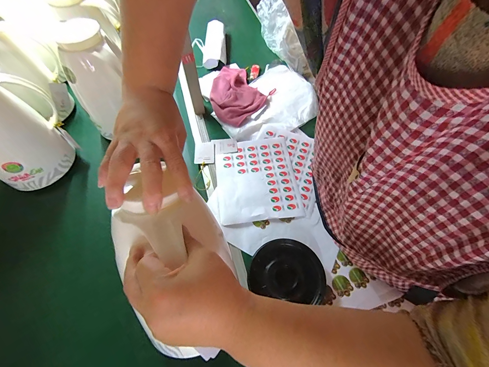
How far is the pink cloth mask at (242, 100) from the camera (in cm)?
70.3
